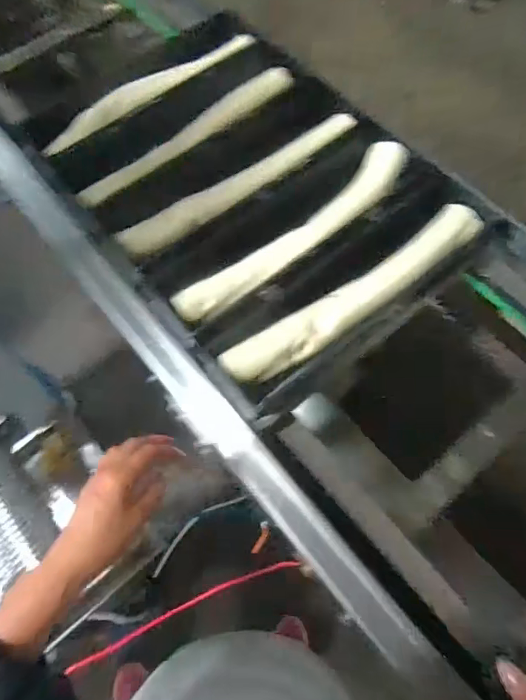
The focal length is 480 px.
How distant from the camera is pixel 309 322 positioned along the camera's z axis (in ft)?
1.791

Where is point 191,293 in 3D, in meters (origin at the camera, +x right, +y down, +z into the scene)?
(-0.083, -0.066, 0.557)

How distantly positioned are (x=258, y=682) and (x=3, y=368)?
2.227ft

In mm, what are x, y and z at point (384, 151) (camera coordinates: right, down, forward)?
(151, -248, 604)

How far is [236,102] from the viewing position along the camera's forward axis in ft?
2.163

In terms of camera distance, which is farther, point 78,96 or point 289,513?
point 78,96

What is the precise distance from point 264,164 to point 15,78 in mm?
579

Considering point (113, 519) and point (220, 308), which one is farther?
point (220, 308)

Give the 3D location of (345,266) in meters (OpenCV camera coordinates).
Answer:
(0.096, -0.099, 0.567)

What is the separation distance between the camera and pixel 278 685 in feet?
1.671

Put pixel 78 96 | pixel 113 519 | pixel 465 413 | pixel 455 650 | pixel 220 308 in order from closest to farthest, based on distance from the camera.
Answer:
pixel 113 519, pixel 455 650, pixel 220 308, pixel 465 413, pixel 78 96

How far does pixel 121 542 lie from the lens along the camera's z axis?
0.379 meters

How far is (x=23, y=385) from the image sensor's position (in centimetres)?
90.9

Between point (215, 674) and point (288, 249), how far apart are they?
50.2 centimetres

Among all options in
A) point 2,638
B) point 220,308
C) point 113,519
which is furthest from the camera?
point 220,308

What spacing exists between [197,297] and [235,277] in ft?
0.175

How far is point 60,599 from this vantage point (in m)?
0.345

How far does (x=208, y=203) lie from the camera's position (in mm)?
604

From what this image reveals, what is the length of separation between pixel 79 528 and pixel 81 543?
12 mm

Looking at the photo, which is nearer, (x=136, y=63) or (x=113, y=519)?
(x=113, y=519)

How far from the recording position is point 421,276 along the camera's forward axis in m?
0.546

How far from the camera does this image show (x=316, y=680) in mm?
525

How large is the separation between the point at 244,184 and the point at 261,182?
24mm
